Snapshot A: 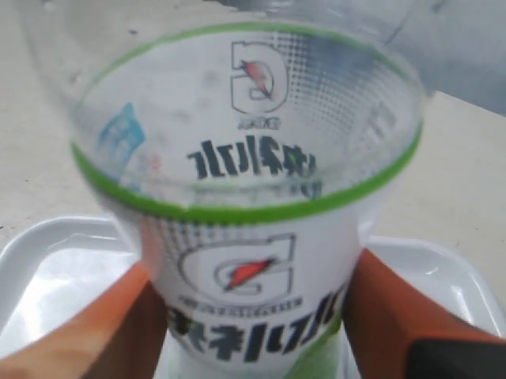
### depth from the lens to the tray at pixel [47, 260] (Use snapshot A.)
22.0 cm.

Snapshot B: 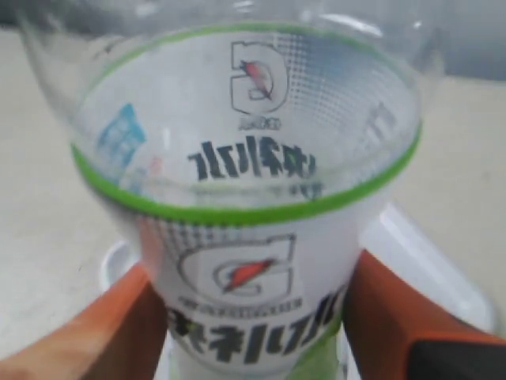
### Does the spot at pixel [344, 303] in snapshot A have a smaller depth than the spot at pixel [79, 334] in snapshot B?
No.

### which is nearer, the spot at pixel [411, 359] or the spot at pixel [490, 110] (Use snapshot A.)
The spot at pixel [411, 359].

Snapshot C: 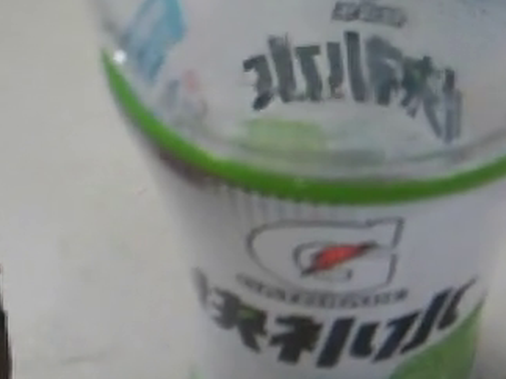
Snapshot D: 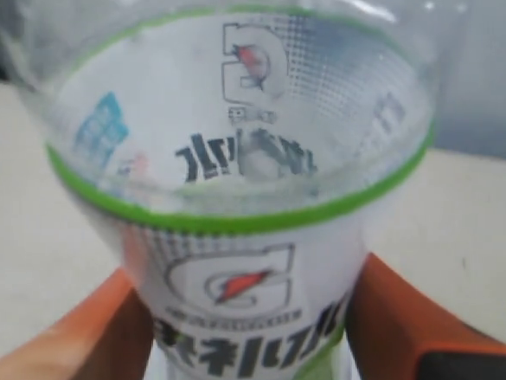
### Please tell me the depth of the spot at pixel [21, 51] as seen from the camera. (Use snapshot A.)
42.6 cm.

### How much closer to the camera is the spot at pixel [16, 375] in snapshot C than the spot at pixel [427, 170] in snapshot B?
29.7 cm.

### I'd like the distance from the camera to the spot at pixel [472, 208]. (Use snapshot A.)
27.6 cm.

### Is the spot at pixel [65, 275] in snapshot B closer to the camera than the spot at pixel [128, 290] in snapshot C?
No.

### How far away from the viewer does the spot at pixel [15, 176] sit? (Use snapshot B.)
42.3 cm.

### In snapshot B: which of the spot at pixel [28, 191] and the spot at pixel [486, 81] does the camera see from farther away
The spot at pixel [486, 81].

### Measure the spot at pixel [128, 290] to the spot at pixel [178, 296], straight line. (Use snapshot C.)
1.5 cm.

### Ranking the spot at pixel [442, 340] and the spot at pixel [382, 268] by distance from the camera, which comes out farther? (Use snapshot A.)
The spot at pixel [382, 268].

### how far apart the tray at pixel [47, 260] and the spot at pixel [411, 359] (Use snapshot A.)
20.7 cm.

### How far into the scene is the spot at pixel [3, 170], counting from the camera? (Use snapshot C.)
26.4 cm.

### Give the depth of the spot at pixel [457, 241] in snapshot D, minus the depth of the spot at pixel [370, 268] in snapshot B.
35.8 cm.

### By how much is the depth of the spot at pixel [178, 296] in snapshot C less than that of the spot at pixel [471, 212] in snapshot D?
25.9 cm.

